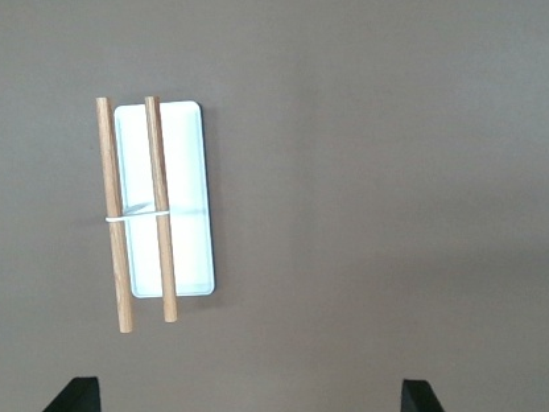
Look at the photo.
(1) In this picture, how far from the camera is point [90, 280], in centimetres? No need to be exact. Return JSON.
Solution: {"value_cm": 66}
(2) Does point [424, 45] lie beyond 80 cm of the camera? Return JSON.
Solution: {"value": false}
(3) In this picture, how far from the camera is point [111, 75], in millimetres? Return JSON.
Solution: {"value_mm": 636}
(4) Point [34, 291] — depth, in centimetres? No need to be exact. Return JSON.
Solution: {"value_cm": 67}
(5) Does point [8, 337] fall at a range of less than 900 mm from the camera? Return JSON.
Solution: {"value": true}
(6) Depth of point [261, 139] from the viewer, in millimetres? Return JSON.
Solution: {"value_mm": 633}
